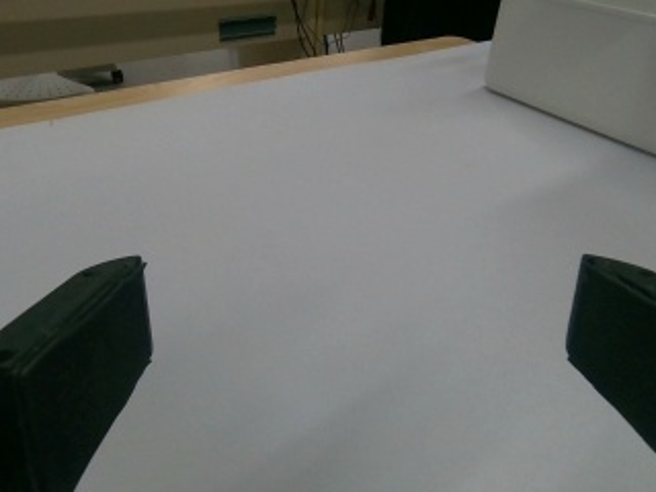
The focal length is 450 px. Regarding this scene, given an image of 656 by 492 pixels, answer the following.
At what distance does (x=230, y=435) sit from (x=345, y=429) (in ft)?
0.14

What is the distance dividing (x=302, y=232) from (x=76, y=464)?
0.20 metres

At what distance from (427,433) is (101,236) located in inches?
7.58

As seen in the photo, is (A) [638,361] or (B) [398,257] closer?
(A) [638,361]

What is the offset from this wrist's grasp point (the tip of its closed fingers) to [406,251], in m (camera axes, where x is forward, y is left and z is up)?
(0.137, -0.038, 0.005)

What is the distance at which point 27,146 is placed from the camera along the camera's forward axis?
30.9 centimetres

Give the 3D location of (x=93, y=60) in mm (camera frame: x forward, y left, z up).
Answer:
(1279, 693, 547)

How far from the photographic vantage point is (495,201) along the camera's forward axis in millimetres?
298

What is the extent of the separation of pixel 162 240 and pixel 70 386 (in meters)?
0.19

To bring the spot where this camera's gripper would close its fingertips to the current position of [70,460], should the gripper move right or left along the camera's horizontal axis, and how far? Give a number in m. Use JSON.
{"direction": "left", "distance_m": 0.045}

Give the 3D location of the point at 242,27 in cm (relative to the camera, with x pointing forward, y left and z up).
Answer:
(149.9, 29.1, 74.3)

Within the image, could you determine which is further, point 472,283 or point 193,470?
point 472,283

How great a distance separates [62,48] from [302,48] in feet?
2.68

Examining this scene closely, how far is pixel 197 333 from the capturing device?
0.20m

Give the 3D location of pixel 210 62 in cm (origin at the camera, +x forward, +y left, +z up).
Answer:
(218.5, 58.7, 91.2)

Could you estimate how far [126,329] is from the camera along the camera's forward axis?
0.08 meters

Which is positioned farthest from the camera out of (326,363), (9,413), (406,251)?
(406,251)

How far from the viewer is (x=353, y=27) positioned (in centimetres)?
174.3

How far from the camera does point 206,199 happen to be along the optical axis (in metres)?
0.28

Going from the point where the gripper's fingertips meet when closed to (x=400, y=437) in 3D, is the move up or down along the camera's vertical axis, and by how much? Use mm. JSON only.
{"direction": "down", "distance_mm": 64}

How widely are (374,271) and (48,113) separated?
13.88 inches

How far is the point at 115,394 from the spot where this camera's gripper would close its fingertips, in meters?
0.06

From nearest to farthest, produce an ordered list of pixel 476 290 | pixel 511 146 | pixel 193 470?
pixel 193 470, pixel 476 290, pixel 511 146

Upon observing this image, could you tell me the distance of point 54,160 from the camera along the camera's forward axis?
0.973 ft

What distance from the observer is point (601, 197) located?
1.022 feet

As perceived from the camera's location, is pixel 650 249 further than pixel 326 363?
Yes

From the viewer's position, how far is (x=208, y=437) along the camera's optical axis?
0.16m
